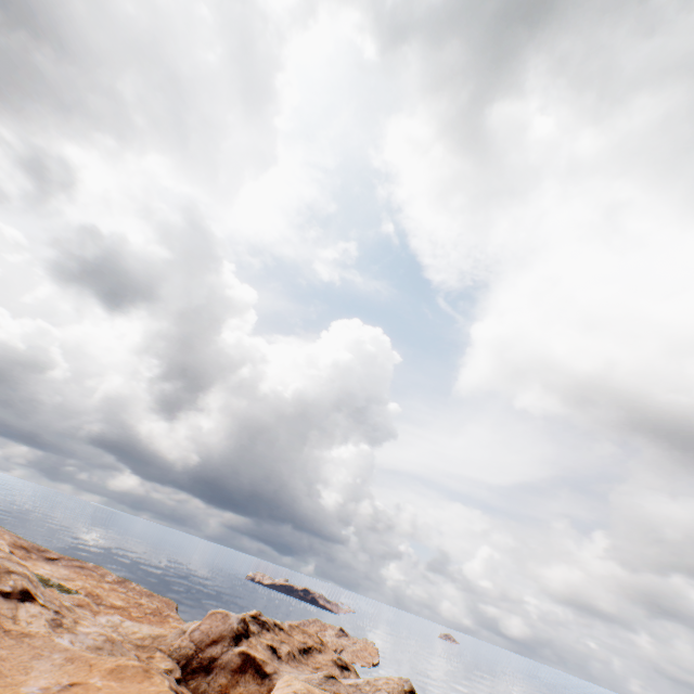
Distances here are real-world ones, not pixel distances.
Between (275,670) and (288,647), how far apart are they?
8655 mm

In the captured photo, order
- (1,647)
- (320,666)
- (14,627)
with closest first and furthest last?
(1,647) → (14,627) → (320,666)

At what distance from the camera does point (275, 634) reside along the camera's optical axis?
42.7 m

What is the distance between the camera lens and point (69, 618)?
27.9 metres

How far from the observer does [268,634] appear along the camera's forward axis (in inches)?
1601

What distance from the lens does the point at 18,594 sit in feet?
85.8

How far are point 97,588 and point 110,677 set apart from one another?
2914 centimetres

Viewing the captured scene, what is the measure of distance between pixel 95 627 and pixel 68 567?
21249 millimetres

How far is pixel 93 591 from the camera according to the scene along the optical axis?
41.9 m

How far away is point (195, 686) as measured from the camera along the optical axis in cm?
3166

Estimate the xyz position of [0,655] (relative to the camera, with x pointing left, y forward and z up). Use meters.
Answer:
(20.28, 20.31, -18.06)

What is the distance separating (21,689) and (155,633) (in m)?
23.2

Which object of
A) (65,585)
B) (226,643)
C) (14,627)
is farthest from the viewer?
(65,585)

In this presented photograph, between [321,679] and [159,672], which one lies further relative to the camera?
[321,679]

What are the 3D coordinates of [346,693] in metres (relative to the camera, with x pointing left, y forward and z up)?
(0.05, 30.53, -30.48)

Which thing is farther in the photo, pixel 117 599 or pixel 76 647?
pixel 117 599

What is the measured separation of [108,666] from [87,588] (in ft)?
88.4

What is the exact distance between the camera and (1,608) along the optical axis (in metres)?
24.1

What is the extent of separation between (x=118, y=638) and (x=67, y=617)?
10.0 meters

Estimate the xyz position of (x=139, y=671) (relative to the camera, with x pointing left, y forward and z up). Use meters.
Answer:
(13.81, 23.08, -21.60)

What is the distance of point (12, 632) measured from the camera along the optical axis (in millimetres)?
23031

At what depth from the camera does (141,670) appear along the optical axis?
23281mm

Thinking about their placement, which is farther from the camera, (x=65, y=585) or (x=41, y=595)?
(x=65, y=585)
